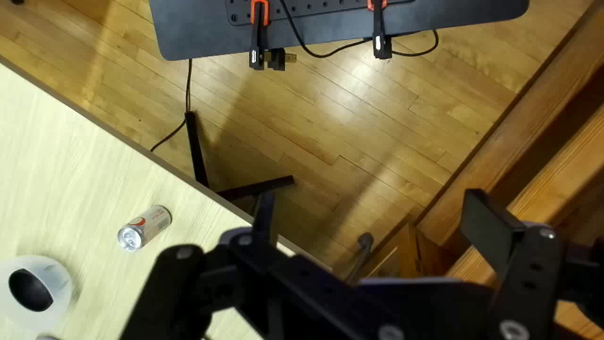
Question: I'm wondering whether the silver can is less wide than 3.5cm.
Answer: Nope

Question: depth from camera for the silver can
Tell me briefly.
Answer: Roughly 68.0cm from the viewpoint.

